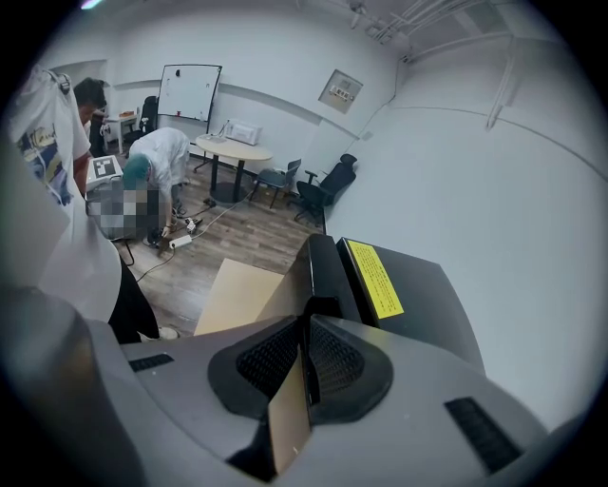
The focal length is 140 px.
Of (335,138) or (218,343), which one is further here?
(335,138)

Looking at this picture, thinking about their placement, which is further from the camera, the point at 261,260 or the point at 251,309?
the point at 261,260

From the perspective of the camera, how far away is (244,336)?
0.227ft

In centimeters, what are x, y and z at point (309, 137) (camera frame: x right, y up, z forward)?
(6.1, 173.7, 202.2)

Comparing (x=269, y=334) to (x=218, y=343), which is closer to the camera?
(x=218, y=343)

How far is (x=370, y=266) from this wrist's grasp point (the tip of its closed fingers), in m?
0.08

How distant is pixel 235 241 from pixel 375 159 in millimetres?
1947

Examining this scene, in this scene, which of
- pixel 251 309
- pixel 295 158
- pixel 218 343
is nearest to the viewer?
pixel 218 343

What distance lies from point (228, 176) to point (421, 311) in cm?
288.2

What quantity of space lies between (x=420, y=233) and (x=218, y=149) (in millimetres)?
1978

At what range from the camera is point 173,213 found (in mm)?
1320

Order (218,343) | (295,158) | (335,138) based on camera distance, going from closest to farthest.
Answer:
(218,343) → (335,138) → (295,158)

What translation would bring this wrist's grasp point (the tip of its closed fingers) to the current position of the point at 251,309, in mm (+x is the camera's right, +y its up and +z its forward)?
(-194, -190, 383)

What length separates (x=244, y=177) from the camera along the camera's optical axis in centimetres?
242.2

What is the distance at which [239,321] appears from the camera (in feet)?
1.45

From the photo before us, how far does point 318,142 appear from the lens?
2.07 meters

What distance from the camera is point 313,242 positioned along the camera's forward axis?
0.13m

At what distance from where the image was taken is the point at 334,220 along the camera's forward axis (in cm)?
212.4

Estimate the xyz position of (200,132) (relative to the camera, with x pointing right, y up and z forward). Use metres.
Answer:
(-1.768, 1.889, 1.740)

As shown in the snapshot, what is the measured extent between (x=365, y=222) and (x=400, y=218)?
1.477ft

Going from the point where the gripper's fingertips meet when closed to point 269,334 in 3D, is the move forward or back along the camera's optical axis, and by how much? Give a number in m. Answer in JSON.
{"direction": "back", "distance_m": 0.029}

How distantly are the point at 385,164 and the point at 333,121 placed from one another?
1.20 m

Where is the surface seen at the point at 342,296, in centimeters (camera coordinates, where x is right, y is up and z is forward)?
(2.9, -4.1, 10.7)

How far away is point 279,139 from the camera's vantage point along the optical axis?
80.33 inches

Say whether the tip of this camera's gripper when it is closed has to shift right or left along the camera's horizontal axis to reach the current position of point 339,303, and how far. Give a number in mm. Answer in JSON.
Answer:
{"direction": "right", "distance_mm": 33}

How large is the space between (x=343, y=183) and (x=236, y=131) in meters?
1.69

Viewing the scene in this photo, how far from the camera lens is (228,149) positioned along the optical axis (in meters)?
1.31
